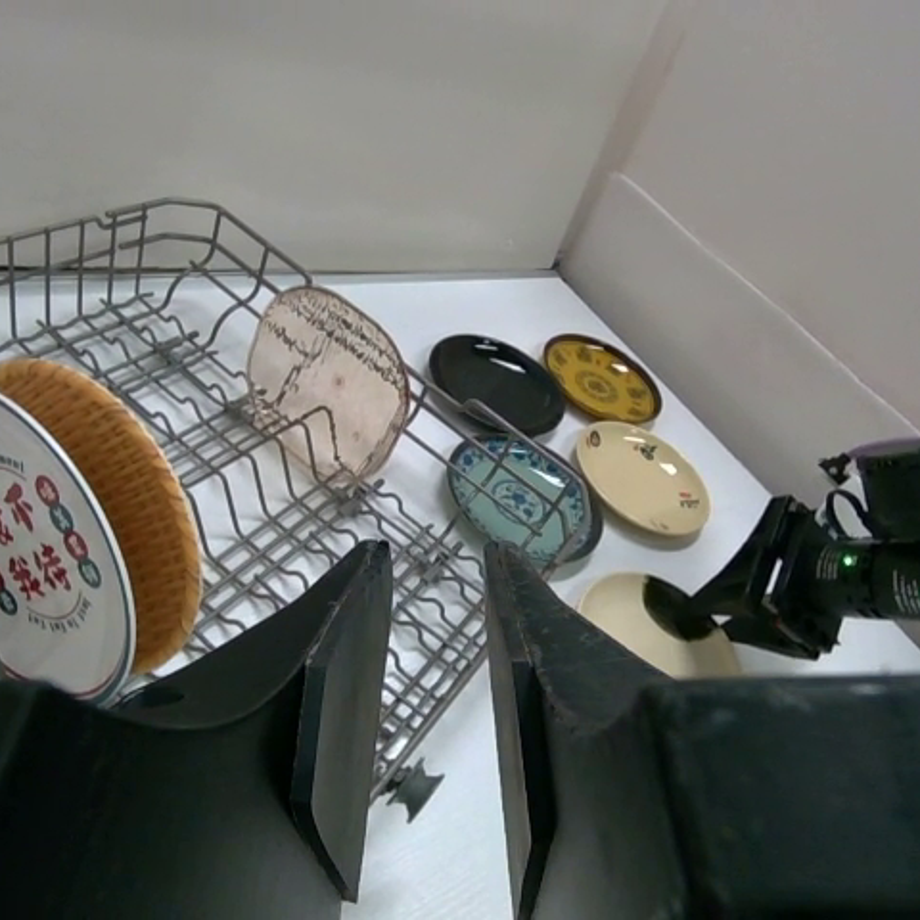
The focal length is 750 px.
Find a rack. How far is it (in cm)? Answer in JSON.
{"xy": [144, 296], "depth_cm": 66.4}
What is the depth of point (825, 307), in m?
0.80
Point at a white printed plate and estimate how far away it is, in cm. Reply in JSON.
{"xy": [8, 537], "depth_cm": 37.7}
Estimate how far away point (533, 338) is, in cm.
87.7
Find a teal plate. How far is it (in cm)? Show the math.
Location: (516, 499)
Edge pixels: (451, 460), (599, 537)
Size in pixels = √((599 − 451)² + (537 − 460)²) = 167 px
Real size ≈ 14.7 cm
Distance = focal length × real size ÷ size in pixels = 750 × 14.7 ÷ 167 = 66.0 cm
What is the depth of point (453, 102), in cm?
76.9
